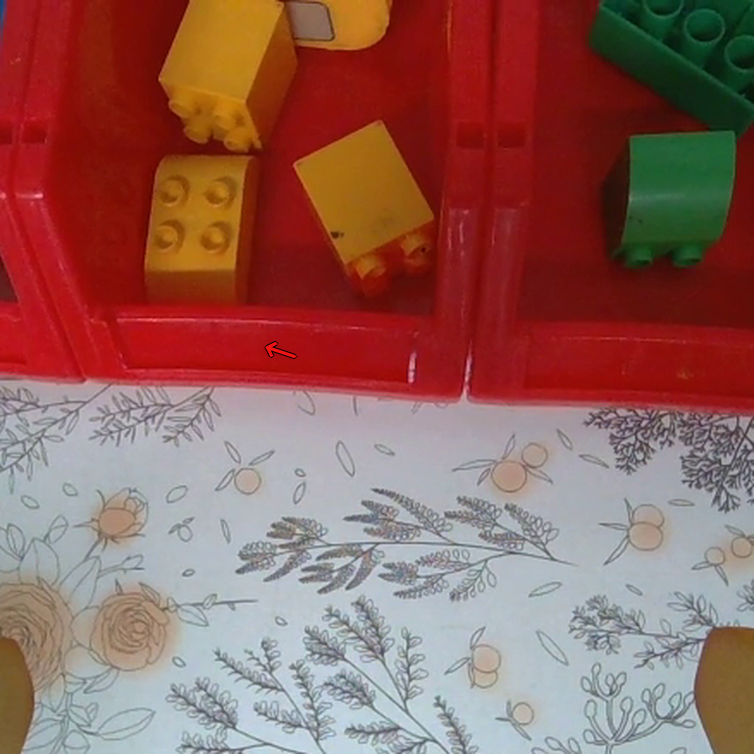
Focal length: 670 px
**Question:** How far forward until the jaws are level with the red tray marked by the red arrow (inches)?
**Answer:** Roughly 5 inches

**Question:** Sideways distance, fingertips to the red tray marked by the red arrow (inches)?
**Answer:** 1 inch to the left

